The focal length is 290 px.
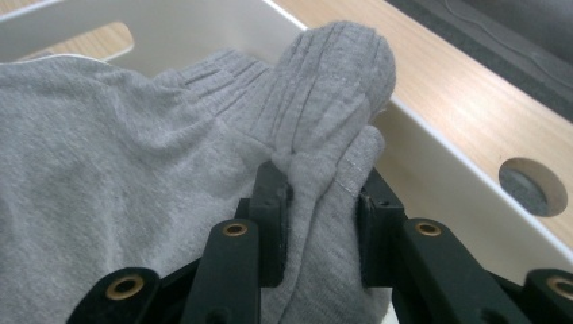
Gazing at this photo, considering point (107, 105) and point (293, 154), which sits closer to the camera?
point (293, 154)

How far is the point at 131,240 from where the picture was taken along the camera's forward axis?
95 millimetres

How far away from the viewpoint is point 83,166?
0.109 meters

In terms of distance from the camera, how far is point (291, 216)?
83 millimetres

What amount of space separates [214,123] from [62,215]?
68 mm

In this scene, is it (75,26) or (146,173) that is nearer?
(146,173)

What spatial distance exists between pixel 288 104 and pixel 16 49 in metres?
0.164

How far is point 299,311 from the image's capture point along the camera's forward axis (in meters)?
0.075

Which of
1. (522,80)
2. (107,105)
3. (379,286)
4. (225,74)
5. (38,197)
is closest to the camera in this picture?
(379,286)

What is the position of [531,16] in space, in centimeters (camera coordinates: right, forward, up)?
(124.2, 147.7, 73.4)

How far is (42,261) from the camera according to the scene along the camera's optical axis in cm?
9.2

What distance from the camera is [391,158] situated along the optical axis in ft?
0.500

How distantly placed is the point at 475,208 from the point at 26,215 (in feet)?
0.552

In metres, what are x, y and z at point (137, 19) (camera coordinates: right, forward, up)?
(-0.096, 0.189, 0.092)

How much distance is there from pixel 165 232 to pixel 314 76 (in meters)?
0.072

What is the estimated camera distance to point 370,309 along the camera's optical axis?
0.076 m

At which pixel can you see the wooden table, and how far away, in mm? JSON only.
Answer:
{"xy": [534, 185], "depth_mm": 238}

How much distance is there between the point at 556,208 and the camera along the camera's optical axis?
0.723ft
